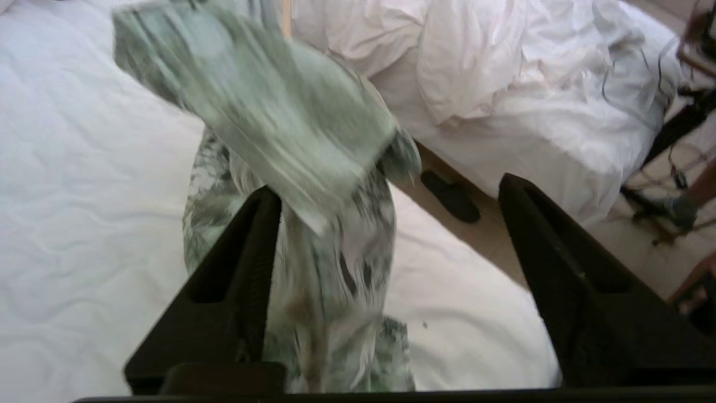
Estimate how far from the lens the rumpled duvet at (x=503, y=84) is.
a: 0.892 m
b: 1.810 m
a
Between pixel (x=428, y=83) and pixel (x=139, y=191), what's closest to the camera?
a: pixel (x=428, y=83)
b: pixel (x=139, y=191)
b
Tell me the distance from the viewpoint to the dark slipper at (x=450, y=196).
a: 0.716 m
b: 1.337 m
b
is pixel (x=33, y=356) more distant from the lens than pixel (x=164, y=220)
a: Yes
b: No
b
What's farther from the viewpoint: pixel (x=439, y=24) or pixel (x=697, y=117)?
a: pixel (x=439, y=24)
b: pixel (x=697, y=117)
b
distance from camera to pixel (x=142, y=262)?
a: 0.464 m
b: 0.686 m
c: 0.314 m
a
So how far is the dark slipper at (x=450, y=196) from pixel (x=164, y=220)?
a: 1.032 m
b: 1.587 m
a
